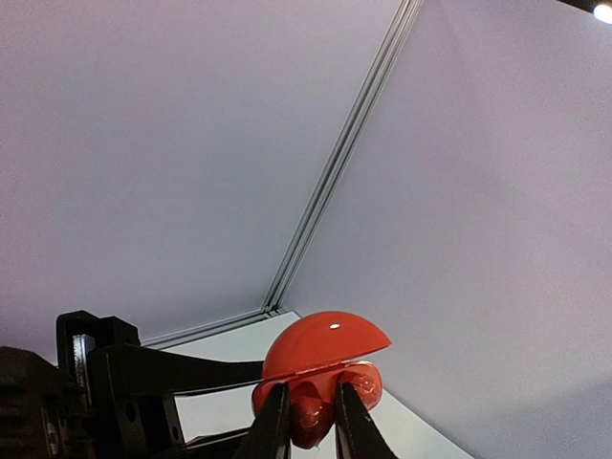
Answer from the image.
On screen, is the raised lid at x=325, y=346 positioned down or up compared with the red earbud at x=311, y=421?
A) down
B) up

B

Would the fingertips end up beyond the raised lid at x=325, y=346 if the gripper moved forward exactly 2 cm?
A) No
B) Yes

B

